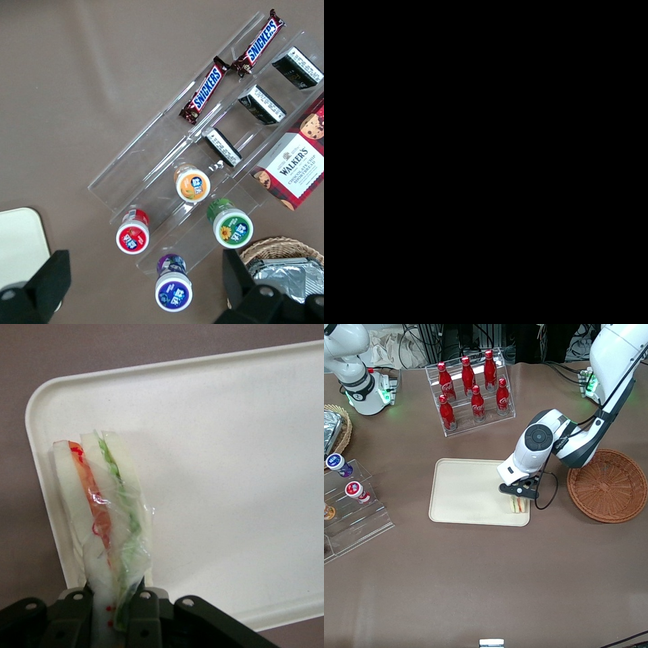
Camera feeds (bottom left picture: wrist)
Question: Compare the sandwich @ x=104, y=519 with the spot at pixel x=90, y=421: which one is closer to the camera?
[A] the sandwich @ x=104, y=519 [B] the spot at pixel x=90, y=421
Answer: [A]

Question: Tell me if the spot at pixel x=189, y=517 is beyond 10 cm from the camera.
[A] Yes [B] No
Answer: [A]

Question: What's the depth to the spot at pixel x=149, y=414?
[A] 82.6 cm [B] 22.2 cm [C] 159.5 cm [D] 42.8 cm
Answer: [B]

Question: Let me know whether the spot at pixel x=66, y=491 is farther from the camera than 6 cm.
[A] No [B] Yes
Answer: [B]

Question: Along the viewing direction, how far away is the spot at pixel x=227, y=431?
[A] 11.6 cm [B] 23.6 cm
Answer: [B]

